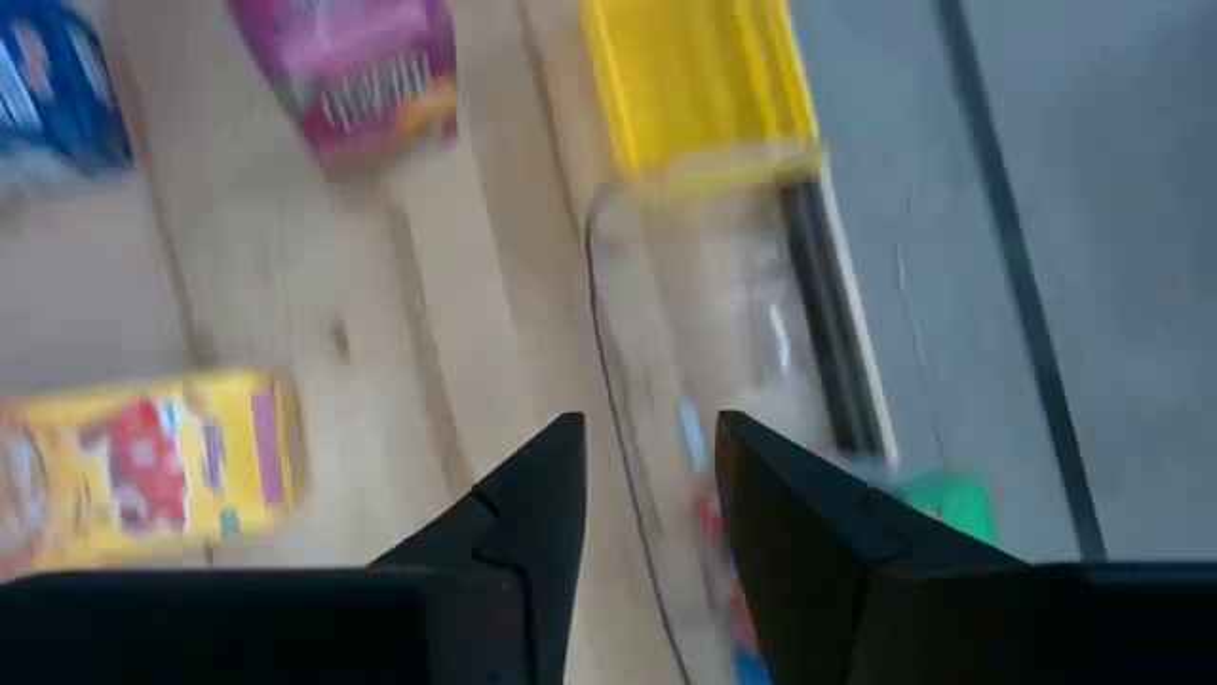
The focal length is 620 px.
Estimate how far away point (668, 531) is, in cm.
36.5
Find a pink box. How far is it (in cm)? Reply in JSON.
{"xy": [356, 56], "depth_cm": 23.1}
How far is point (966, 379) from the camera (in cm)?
48.3
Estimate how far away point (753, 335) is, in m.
0.391
